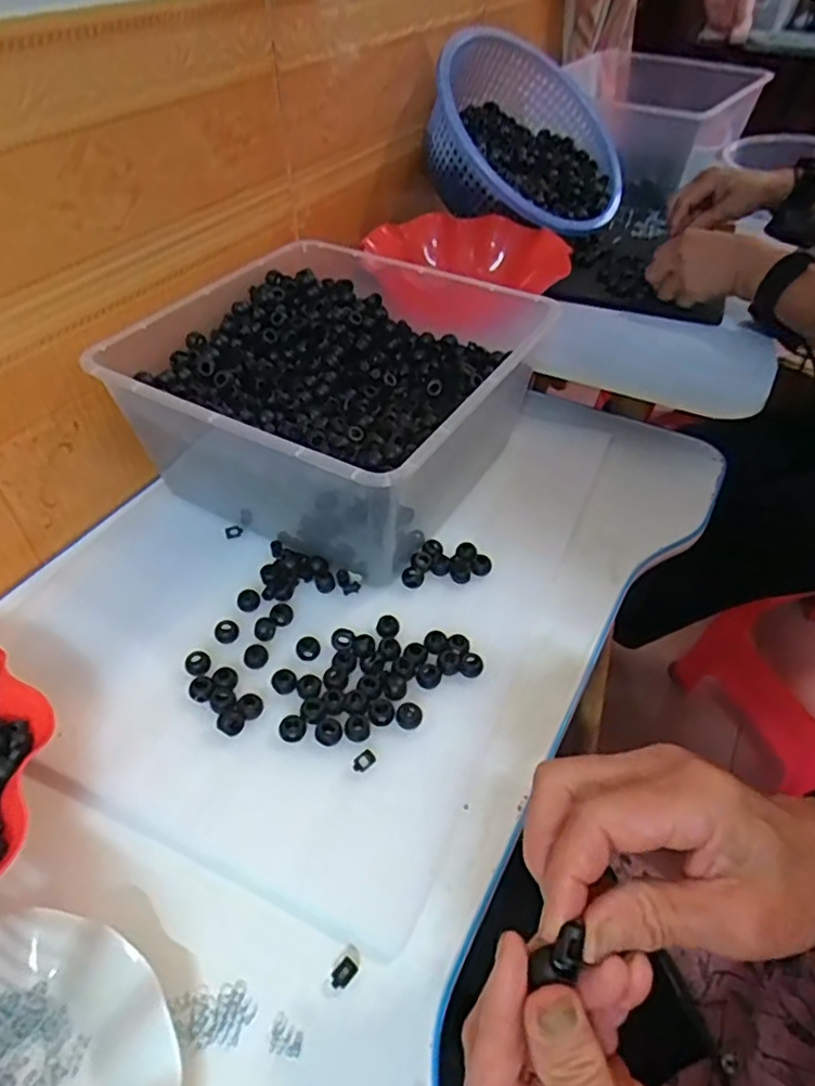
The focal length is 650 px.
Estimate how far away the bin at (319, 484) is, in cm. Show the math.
Edges: (97, 343), (460, 505)
Real span ≈ 36.5 cm
Span in the image = √((460 - 97)² + (505 - 343)²) = 398 px
Depth = focal length × real span / span in the image = 650 × 36.5 / 398 = 59.6 cm
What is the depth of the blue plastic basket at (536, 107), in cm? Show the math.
Edges: (523, 39), (523, 223)
Real span ≈ 23.4 cm
Span in the image = 223 - 39 = 184 px
Depth = focal length × real span / span in the image = 650 × 23.4 / 184 = 82.7 cm
